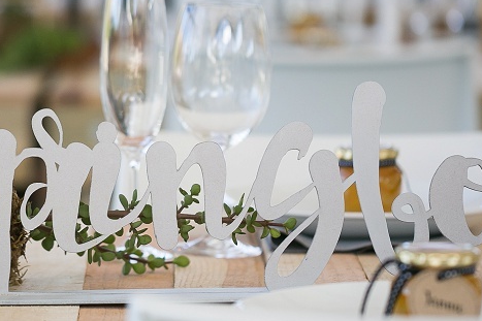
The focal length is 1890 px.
What depth does the camera see the wine glass at (221, 86) at? Answer: 5.1ft.
Between the wine glass at (221, 86) and the surface at (354, 298), what's the distance? Answer: 0.9ft.
Looking at this photo, what's the depth of the surface at (168, 54)? Answer: 5.1ft.
Depth to the surface at (152, 47), please. Answer: 5.1ft.
The surface at (354, 298) is how far from the camera? Answer: 4.3ft.
